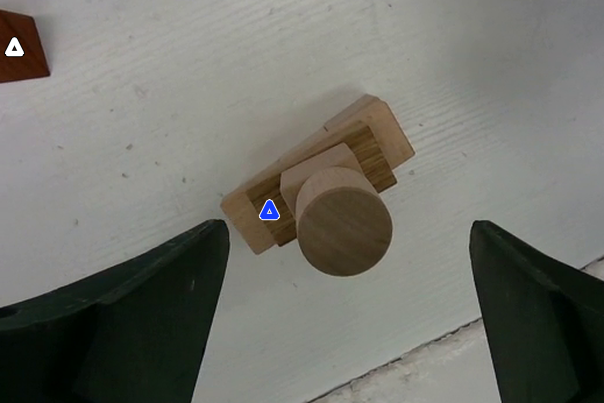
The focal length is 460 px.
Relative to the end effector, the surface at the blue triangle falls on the left.
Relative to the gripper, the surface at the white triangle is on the left.
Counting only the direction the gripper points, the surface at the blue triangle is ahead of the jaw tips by 4 cm.
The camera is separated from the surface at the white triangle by 20 cm.
